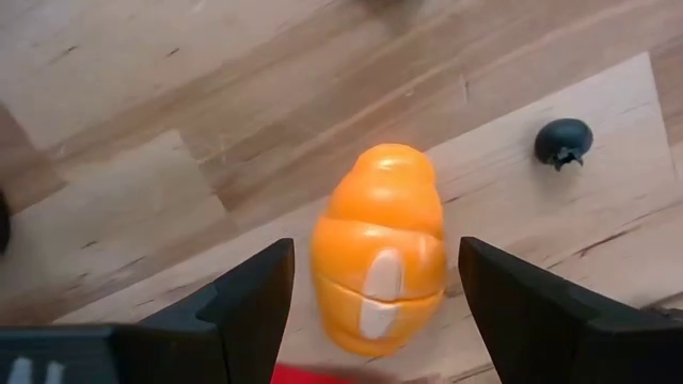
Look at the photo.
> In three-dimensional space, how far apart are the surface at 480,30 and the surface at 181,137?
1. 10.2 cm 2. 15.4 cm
1
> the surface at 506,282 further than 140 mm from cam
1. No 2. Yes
1
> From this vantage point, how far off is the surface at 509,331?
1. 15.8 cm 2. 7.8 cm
2
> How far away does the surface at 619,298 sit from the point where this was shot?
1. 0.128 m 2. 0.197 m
1
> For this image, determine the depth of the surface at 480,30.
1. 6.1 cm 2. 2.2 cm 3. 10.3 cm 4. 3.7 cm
3
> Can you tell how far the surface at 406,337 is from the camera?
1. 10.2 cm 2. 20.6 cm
1
